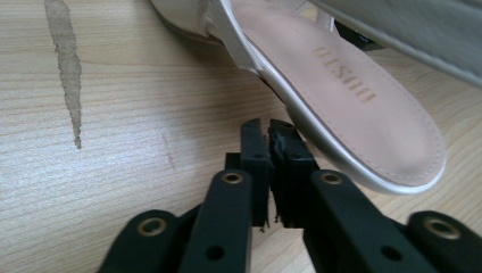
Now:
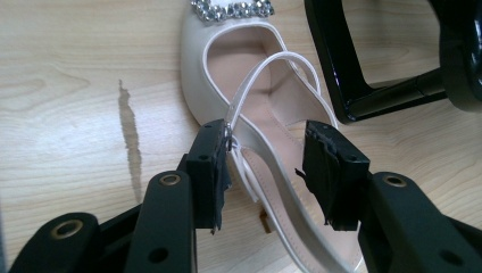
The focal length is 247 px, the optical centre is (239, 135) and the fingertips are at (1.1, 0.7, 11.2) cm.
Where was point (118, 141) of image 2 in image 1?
[43, 42]
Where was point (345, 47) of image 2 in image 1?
out of view
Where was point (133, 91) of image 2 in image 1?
out of view
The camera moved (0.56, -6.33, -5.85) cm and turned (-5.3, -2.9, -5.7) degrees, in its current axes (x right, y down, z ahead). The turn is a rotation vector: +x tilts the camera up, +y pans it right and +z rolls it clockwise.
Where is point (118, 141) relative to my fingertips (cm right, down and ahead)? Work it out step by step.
Match in image 1: (43, 42)
Lens distortion: small
Without the rotation = (43, 42) rotated by (5.3, 2.9, 5.7) degrees = (66, 0)
Disparity in y = 0 - 141 = -141 px
Pixels from centre = 0 - 135 = -135 px
Depth = (focal length * move down - pixels from centre * move ahead) / disparity = (247 * (-6.33) - (-135) * (-5.85)) / (-141) = (-1563.51 - 789.75) / (-141) = -2353.26 / (-141) = 16.7 cm
Right of the camera = (x - centre x) * depth / focal length = (118 - 239) * 16.7 / 247 = -8.2 cm
Down from the camera = (y - centre y) * depth / focal length = (141 - 135) * 16.7 / 247 = 0.4 cm
From the fingertips = (right, down, depth) - fingertips = (-8.2, 0.4, 16.7) - (1.1, 0.7, 11.2) = (-9.3, -0.3, 5.5) cm
Would the fingertips close on that exact spot? no
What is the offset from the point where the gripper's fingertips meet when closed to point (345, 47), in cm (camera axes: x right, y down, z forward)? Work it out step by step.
Match in image 1: out of view, so can't triangulate
Estimated depth ~ 24.5 cm
Right of the camera ~ 10.5 cm
Down from the camera ~ -8.9 cm
From the fingertips = (right, down, depth) - fingertips = (10.5, -8.9, 24.5) - (1.1, 0.7, 11.2) = (9.4, -9.6, 13.3) cm
Would the fingertips close on that exact spot? no
